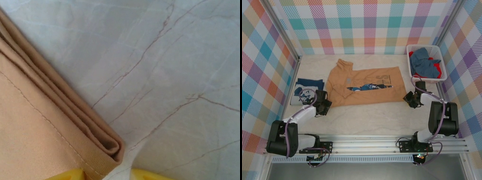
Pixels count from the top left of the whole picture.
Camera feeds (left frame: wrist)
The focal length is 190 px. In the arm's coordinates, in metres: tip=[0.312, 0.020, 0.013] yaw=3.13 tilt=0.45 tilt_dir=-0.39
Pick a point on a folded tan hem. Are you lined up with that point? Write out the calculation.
Folded tan hem: at (11, 112)
Spot straight below the gripper: (107, 177)
Gap right in the image ≈ -0.059 m
Gap up in the image ≈ 0.027 m
Image right, in the arm's axes = (cos(yaw), sin(yaw)) = (cos(3.13), sin(3.13)) = (-1.000, 0.012)
Image up, in the arm's axes = (-sin(yaw), cos(yaw)) = (-0.012, -1.000)
Move = gap right × image right + gap up × image up = -0.059 × (-1.000, 0.012) + 0.027 × (-0.012, -1.000) = (0.059, -0.028) m
Target = tip + move = (0.312, 0.020) + (0.059, -0.028) = (0.371, -0.008) m
Length of the move = √(0.059² + (-0.028)²) = 0.065 m
Lined up (within 0.02 m)? 0.065 ≥ 0.02, so no
